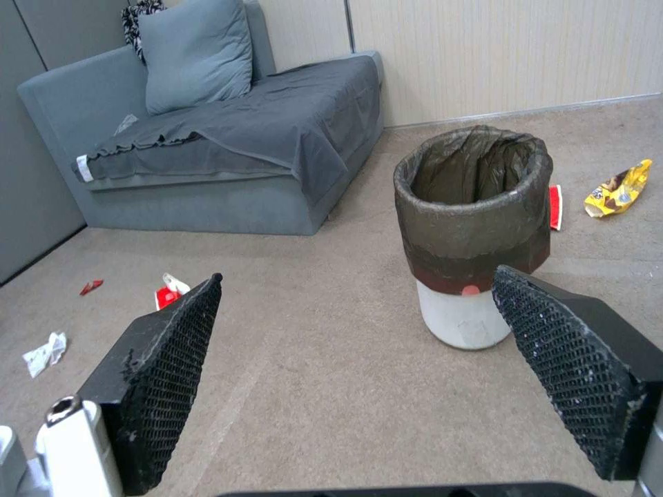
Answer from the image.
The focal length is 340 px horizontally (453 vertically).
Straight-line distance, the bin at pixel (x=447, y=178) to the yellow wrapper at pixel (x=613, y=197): 481 mm.
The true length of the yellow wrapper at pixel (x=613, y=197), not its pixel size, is 182 mm.
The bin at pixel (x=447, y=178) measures 253 mm across.
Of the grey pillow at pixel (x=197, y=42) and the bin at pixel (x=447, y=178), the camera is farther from the grey pillow.
